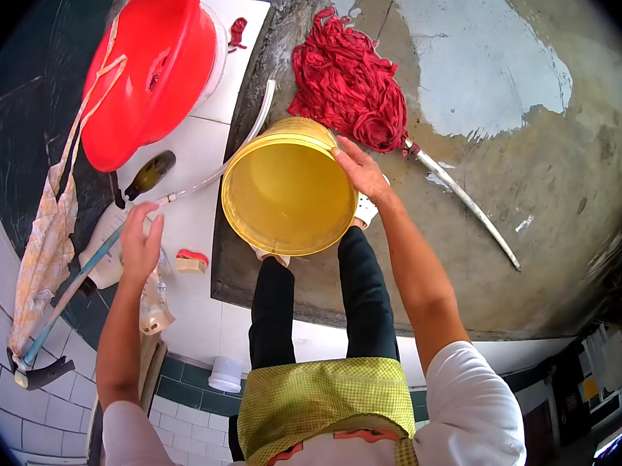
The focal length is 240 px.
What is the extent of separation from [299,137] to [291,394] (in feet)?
1.50

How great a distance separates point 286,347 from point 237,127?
0.56 m

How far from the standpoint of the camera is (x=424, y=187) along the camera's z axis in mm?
681

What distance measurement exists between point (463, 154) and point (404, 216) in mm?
459

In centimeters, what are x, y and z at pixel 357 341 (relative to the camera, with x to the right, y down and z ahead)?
(9.5, 22.2, 44.7)

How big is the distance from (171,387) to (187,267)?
4.424 feet

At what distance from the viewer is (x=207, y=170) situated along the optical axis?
0.59 m

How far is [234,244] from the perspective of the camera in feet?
2.81

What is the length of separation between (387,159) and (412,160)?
7.5 centimetres

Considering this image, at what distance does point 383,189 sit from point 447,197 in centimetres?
47.4

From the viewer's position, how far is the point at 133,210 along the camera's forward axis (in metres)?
0.29

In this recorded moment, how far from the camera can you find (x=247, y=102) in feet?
1.75

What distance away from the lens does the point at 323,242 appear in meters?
0.51

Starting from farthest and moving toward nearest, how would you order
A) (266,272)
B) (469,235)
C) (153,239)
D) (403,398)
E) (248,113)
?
(469,235), (266,272), (248,113), (403,398), (153,239)

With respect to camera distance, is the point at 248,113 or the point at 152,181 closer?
the point at 152,181

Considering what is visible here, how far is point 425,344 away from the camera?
0.25m

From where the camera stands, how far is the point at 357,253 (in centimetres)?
60.9

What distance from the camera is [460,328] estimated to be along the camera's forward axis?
9.48 inches

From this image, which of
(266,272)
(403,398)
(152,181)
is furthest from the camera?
(266,272)

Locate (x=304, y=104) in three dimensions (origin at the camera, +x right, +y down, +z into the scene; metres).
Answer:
(-0.016, -0.319, 0.531)

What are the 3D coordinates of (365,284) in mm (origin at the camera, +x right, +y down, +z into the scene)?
(122, 115, 519)

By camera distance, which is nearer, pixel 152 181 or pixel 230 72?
pixel 230 72
